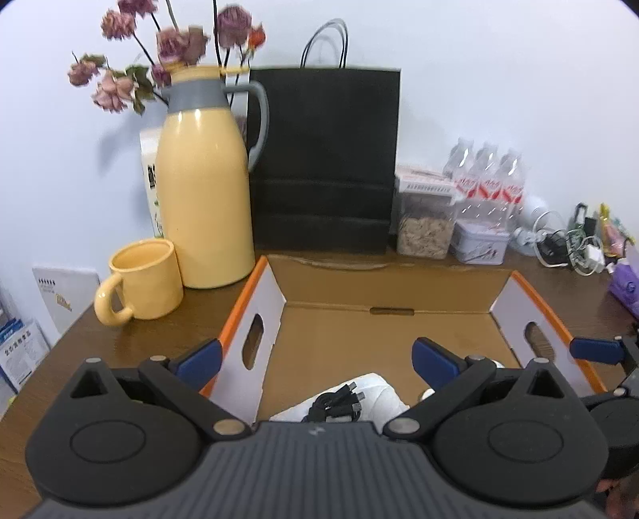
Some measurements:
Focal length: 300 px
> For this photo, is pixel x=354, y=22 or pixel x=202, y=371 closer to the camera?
pixel x=202, y=371
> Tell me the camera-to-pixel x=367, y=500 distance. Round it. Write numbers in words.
four centimetres
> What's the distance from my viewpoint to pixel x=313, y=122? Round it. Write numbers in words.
forty-five centimetres
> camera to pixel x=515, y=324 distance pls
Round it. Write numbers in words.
thirty centimetres
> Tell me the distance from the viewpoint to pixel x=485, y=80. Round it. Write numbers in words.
forty-six centimetres
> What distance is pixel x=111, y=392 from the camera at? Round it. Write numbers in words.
six centimetres
